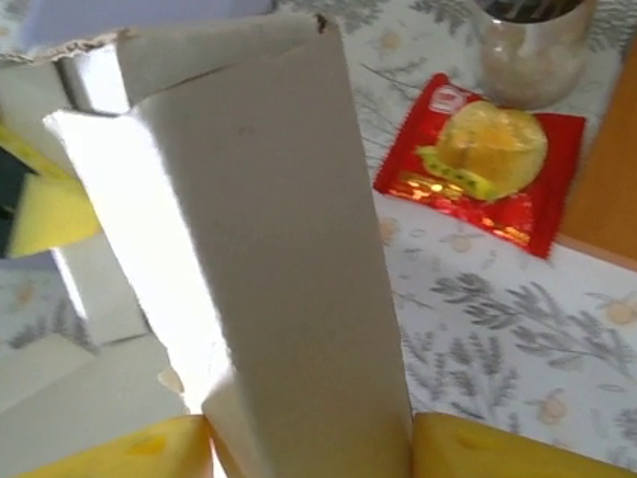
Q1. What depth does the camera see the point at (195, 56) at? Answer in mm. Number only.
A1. 59

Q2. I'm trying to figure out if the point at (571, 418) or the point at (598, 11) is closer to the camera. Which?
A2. point at (571, 418)

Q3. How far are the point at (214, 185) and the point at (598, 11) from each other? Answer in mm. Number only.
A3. 372

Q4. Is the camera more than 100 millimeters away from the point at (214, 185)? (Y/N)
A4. N.

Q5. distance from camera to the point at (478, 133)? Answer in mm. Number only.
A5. 342

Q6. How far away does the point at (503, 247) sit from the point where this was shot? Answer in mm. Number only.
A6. 338

